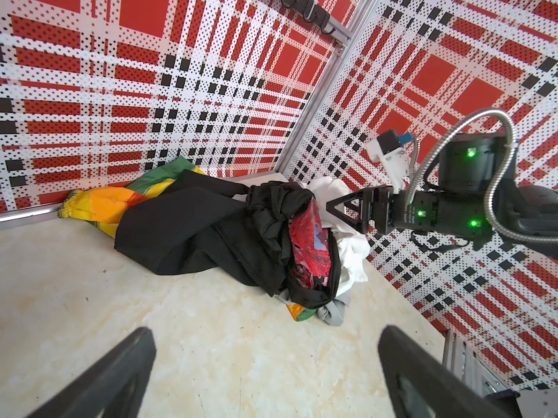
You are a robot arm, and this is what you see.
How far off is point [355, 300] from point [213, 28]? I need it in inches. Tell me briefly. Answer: About 25.8 in.
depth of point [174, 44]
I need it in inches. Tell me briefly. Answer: It's about 15.9 in away.
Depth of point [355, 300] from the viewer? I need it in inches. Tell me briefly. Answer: It's 24.5 in away.
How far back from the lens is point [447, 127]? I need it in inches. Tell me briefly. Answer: It's 24.9 in away.
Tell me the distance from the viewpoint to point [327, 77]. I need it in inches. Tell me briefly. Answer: Point [327, 77] sits about 30.1 in away.
